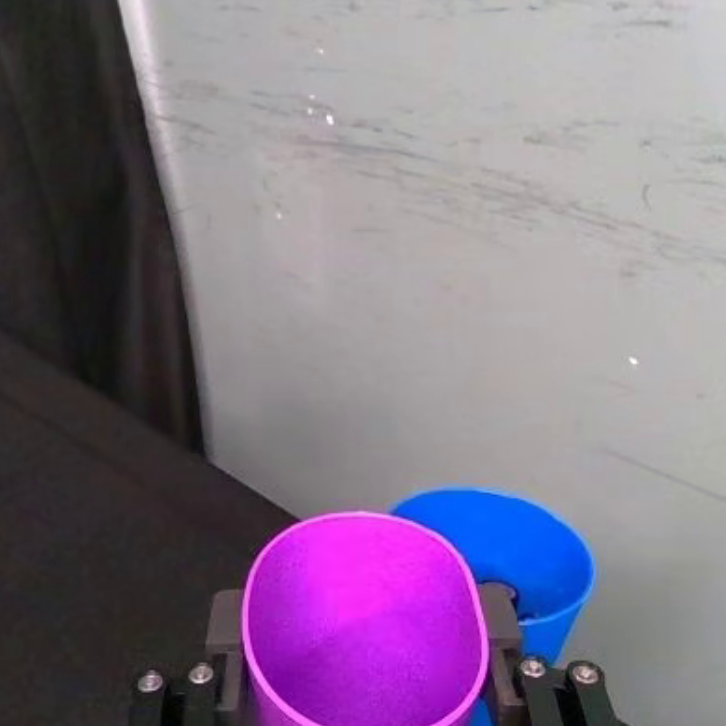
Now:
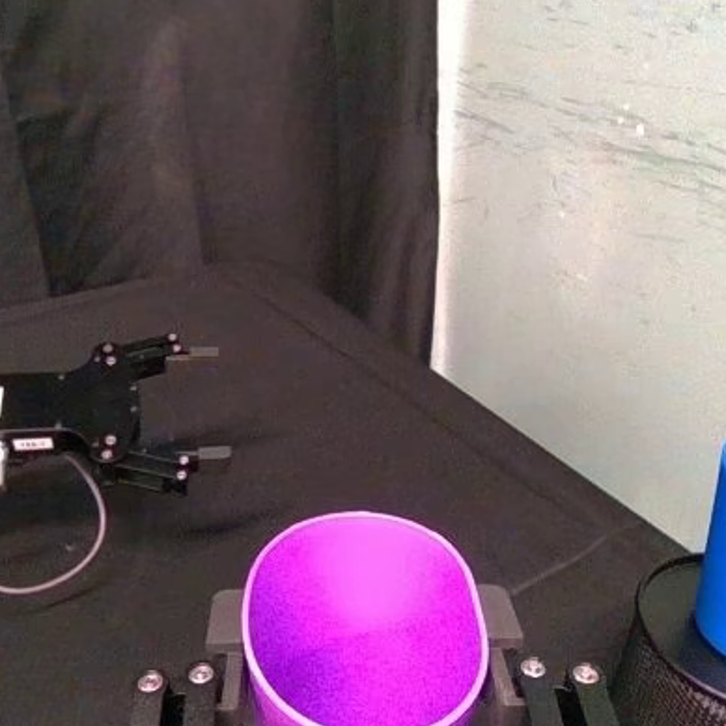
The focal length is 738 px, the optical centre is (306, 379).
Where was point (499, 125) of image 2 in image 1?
[200, 127]
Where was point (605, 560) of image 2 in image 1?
hidden
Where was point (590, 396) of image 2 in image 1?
[345, 399]
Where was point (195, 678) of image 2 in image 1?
on the gripper
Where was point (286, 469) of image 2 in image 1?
out of view
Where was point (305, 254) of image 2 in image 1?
[12, 297]
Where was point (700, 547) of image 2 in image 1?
hidden
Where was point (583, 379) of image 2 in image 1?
[335, 383]
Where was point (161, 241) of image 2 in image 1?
out of view
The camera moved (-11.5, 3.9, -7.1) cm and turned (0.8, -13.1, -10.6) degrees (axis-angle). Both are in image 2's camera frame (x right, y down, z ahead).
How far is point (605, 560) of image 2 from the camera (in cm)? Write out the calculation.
Match in image 1: hidden, so can't triangulate
Estimated depth ≈ 47.1 cm
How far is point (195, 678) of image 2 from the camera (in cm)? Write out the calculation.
Match in image 1: it moves with the camera, so can't triangulate
Estimated depth ≈ 14.0 cm
